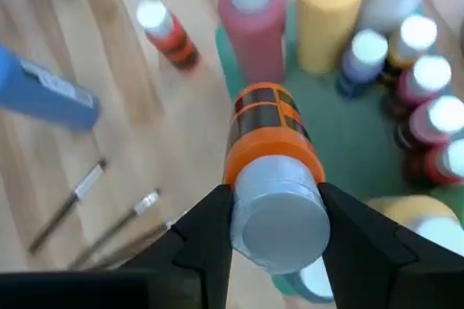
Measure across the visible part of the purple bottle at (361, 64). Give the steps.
Actual size ≈ 3.3 cm
Endpoints: (343, 56), (378, 73)
Size in the image = √((378 - 343)² + (73 - 56)²) = 39 px
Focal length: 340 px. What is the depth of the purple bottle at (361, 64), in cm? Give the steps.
Distance from the camera = focal length × actual size / size in the image = 340 × 3.3 / 39 = 28.8 cm
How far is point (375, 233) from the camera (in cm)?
7.1
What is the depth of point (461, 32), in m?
0.352
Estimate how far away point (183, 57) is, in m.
0.353
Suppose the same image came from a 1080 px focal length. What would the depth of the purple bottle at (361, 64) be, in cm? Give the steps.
Distance from the camera = focal length × actual size / size in the image = 1080 × 3.3 / 39 = 91.4 cm
